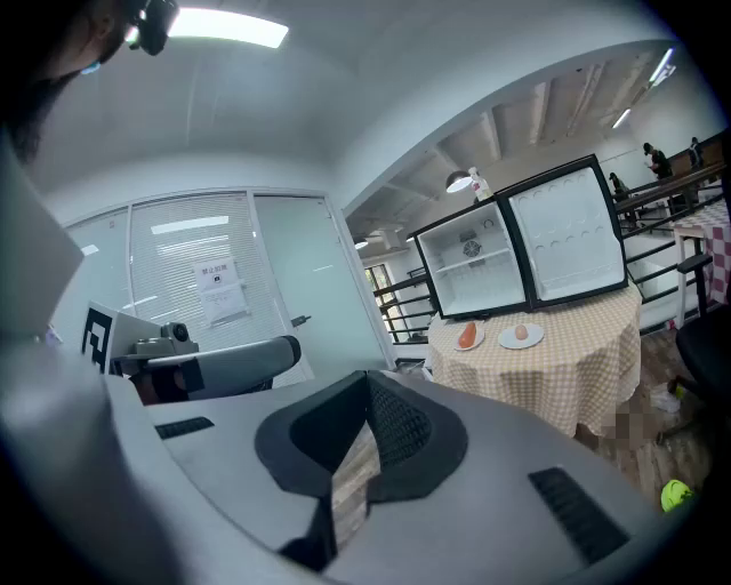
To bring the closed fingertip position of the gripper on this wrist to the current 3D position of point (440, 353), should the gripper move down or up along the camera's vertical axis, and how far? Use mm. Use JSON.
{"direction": "down", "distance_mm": 208}

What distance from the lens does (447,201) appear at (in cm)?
434.1

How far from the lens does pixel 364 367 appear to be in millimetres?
1906

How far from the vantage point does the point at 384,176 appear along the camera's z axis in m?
1.75

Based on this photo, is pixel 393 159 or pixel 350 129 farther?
pixel 350 129

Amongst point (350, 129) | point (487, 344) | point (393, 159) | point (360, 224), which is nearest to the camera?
point (487, 344)

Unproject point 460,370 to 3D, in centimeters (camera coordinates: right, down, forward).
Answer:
(31.7, 28.1, 50.7)

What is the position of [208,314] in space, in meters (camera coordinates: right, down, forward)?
(-1.175, 0.204, 1.009)

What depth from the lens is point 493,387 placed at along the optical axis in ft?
1.28

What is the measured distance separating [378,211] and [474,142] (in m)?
2.82

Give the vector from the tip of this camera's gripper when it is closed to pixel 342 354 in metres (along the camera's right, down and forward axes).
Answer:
(-0.256, 0.670, 1.658)

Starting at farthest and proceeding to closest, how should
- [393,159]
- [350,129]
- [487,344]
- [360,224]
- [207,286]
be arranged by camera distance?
[360,224], [350,129], [393,159], [207,286], [487,344]

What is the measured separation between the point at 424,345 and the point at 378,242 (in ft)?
11.30

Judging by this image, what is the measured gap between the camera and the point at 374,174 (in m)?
1.76

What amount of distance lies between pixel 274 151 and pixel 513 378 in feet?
9.29

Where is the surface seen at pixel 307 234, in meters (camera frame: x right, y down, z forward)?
(-0.657, -0.587, 1.826)

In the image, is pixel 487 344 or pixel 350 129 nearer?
pixel 487 344

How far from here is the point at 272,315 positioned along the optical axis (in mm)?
1362

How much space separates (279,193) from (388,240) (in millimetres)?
3298

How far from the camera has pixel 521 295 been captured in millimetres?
581

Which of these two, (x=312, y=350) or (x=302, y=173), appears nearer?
(x=312, y=350)

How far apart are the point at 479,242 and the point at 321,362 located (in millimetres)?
1633

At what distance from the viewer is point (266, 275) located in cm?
140.0

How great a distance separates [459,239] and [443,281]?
0.830ft

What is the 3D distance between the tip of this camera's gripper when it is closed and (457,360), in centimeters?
55.8

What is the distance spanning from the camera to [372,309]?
2.10 m

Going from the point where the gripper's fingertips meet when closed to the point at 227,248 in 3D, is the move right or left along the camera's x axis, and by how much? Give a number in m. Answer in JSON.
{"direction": "left", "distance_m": 1.166}
